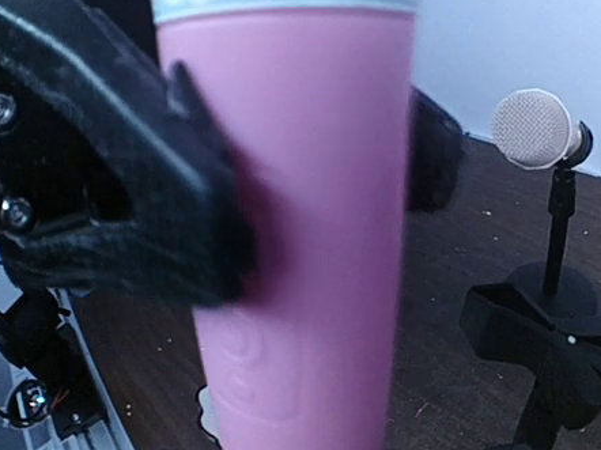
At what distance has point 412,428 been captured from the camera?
0.381m

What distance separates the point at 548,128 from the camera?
22.5 centimetres

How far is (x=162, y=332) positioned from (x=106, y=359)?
8.5 cm

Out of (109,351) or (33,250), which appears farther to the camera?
(109,351)

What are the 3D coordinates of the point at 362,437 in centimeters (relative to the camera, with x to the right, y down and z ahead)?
(1.0, 3.6, 7.2)

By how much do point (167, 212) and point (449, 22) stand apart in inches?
31.79

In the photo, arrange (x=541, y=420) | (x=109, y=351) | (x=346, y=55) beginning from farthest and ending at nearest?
(x=109, y=351), (x=541, y=420), (x=346, y=55)

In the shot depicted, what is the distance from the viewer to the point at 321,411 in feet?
0.217

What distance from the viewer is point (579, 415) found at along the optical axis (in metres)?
0.153

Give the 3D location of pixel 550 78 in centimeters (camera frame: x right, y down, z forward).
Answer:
(38.3, -23.0, 61.8)

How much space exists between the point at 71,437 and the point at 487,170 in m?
0.690

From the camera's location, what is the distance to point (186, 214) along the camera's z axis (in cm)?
4.9

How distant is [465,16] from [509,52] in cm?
9.9

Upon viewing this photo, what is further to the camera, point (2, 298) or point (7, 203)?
point (2, 298)

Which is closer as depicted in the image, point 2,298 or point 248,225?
point 248,225

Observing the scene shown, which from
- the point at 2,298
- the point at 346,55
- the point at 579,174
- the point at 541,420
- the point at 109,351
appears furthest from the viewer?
the point at 579,174

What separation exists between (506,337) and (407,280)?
1.169 ft

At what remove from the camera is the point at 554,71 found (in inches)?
23.90

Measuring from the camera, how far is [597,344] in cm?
16.6

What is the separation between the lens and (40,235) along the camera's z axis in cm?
8.2

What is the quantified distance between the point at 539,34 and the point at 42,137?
0.712 m

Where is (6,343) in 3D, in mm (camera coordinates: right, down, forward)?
(-322, 126, 422)

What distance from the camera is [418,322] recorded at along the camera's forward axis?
1.578ft
